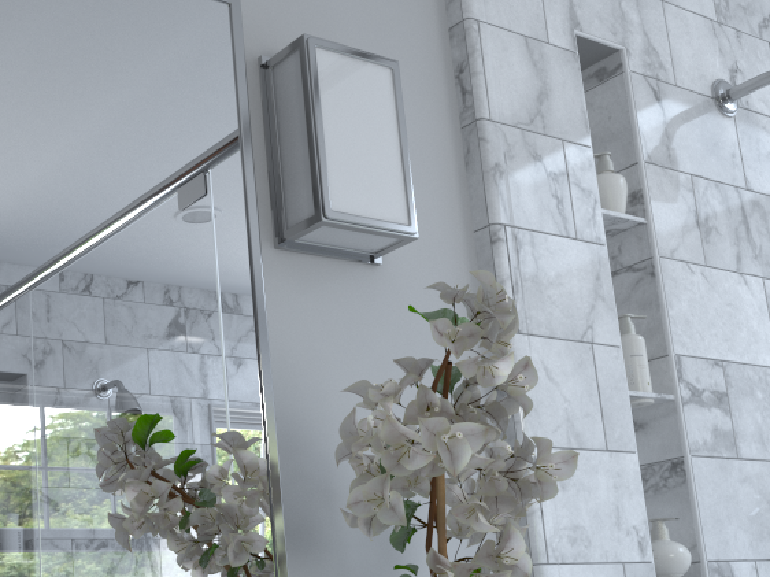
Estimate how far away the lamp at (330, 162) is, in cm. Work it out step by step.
Edges: (330, 41), (348, 259)
Real size ≈ 28.6 cm
Size in pixels = √((348 - 330)² + (259 - 41)²) = 219 px
Focal length ≈ 1220 px
Distance from the camera = focal length × real size / size in pixels = 1220 × 28.6 / 219 = 159.3 cm
